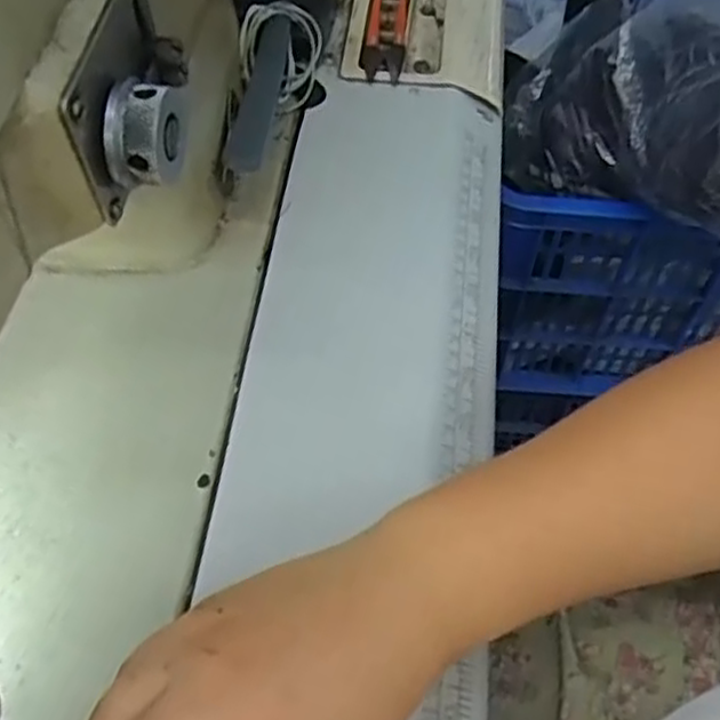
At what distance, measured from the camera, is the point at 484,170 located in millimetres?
474

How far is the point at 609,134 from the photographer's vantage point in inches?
23.46

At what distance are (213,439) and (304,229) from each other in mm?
123

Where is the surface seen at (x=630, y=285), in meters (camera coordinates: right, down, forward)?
(0.242, -0.067, 0.722)

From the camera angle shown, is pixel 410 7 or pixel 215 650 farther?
pixel 410 7

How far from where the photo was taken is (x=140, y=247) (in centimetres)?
41.7

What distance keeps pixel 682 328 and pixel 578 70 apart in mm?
289

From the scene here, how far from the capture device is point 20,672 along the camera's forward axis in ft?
1.073

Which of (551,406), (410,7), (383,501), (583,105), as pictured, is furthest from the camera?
(551,406)

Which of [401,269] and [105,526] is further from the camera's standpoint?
[401,269]

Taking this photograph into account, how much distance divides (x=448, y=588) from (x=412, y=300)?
0.164 metres

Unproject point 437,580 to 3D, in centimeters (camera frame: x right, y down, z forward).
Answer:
(2.7, 7.5, 28.7)

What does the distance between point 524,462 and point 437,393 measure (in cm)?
8.1

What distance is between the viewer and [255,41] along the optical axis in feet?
1.487

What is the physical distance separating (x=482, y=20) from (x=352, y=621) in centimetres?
40.0

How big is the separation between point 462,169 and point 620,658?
28.6cm

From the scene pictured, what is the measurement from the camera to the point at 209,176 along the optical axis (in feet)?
1.379

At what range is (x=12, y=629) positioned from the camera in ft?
1.098

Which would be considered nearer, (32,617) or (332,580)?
(332,580)

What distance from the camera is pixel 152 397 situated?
38.9 centimetres

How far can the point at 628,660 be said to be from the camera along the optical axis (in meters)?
0.462

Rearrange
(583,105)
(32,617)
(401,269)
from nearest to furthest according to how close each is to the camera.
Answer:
(32,617) → (401,269) → (583,105)

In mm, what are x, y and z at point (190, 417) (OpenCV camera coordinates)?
(-78, 26, 383)
